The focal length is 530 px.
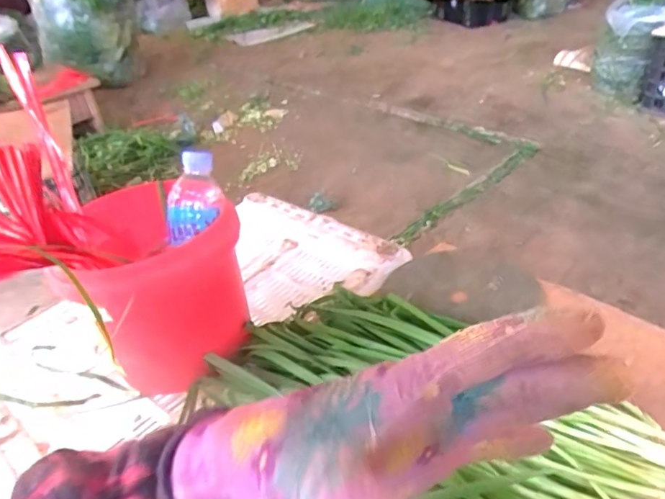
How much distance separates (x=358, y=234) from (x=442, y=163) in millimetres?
1066

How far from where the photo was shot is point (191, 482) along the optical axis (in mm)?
206

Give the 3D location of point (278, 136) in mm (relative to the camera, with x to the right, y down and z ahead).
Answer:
(-240, -510, 2406)

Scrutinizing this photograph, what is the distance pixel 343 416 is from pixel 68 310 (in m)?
0.741

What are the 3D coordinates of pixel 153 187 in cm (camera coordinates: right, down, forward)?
(-23.6, -8.2, 71.3)

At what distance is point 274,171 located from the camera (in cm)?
205.5

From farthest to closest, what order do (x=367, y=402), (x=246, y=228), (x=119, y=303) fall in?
(x=246, y=228) → (x=119, y=303) → (x=367, y=402)

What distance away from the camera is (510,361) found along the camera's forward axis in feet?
0.659

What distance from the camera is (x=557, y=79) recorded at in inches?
102.90

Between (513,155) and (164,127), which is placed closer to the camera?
(513,155)

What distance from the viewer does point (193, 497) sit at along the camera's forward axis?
0.202 metres

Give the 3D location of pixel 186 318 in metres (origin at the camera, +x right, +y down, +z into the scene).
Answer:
(-0.171, 0.081, 0.628)

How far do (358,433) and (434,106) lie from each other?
2.366m

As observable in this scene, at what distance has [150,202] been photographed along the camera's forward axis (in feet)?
2.386

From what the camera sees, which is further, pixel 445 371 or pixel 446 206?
pixel 446 206

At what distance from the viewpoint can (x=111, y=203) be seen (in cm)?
70.7

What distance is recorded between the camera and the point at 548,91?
2.576 m

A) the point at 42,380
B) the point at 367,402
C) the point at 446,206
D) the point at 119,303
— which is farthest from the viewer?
the point at 446,206

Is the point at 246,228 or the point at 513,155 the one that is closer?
the point at 246,228

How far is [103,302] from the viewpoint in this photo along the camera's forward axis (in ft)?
1.807

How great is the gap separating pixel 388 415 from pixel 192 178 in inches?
19.28

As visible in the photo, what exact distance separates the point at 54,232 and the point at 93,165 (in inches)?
68.80

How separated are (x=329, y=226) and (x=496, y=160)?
45.73 inches
